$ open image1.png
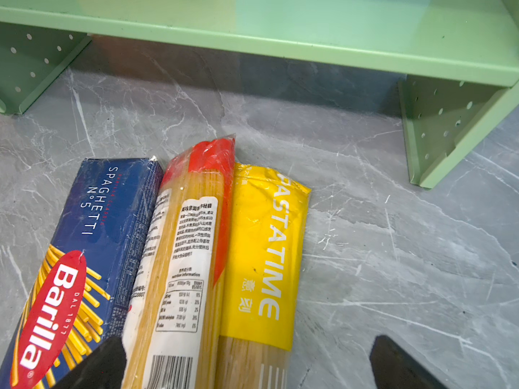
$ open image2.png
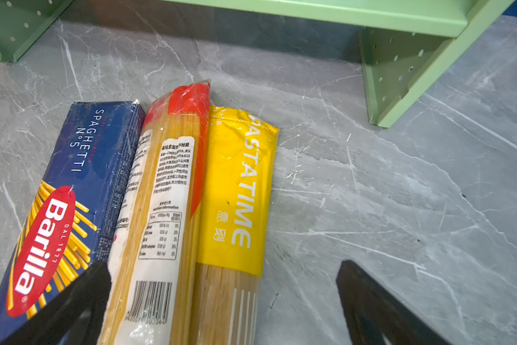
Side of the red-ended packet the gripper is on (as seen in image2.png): right
